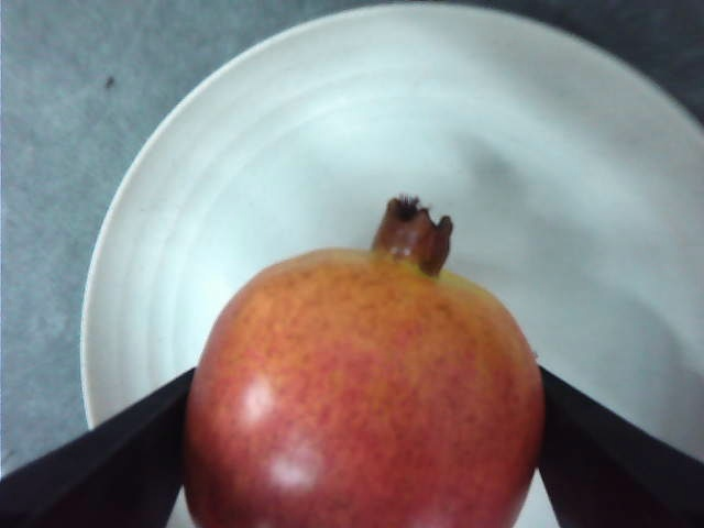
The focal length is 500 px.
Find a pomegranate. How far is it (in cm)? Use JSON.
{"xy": [365, 395], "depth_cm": 7.8}
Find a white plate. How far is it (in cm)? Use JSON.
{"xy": [563, 165], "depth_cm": 14.4}
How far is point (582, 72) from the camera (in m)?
0.130
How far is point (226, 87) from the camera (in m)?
0.151
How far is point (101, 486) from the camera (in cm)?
8.0
